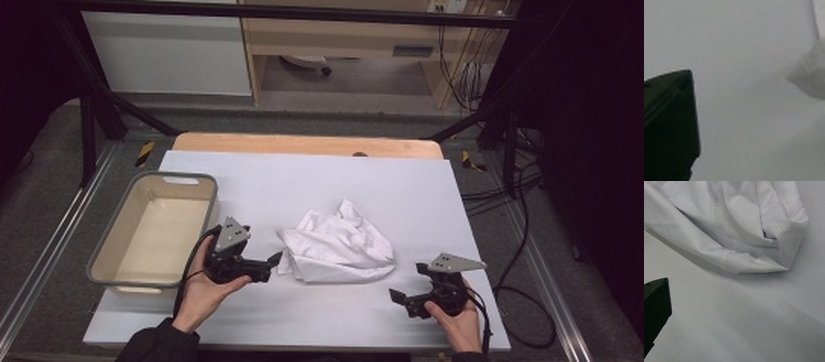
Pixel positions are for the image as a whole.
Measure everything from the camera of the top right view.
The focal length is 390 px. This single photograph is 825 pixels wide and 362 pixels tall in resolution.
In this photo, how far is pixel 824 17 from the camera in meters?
0.247

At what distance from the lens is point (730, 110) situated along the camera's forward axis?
0.725 ft

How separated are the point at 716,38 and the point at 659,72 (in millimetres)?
40

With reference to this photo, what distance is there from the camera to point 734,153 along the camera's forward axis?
204mm

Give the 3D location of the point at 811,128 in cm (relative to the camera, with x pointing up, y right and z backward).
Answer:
(-2.0, 4.1, -20.4)

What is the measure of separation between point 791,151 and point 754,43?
7.9cm

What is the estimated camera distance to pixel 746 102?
0.727 feet

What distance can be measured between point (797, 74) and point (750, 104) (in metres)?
0.054

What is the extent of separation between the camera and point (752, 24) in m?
0.259

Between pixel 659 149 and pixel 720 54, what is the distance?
16.8cm

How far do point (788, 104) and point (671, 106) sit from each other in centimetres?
13.6

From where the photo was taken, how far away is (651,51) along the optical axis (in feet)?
0.848

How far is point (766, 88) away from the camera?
8.88 inches

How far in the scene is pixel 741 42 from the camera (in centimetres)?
25.1

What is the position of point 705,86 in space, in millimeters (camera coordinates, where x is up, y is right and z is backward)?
(2, -15, -234)

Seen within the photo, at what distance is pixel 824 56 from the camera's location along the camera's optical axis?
161mm

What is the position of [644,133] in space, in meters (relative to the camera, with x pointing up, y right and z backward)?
(-0.008, -0.016, -0.078)
